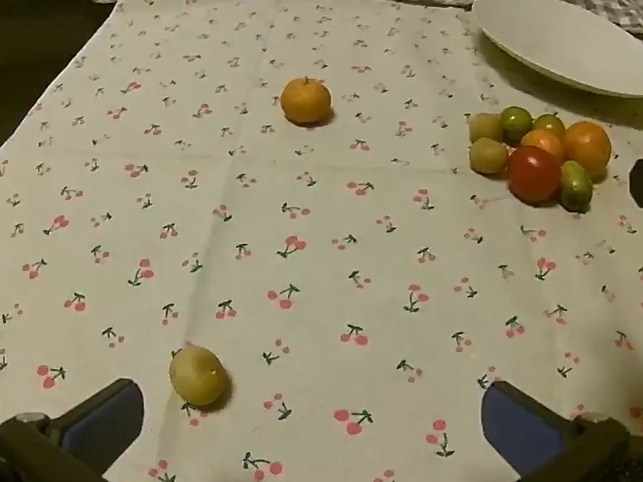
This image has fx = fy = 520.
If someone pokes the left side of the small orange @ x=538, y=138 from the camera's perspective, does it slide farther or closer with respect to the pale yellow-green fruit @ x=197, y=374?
farther

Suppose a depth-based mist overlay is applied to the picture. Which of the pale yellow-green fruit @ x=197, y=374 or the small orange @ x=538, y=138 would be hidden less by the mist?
the pale yellow-green fruit

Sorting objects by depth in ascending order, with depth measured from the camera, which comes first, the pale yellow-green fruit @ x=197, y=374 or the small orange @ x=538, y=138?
the pale yellow-green fruit

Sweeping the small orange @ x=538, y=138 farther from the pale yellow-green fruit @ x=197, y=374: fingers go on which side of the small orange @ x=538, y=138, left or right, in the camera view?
left

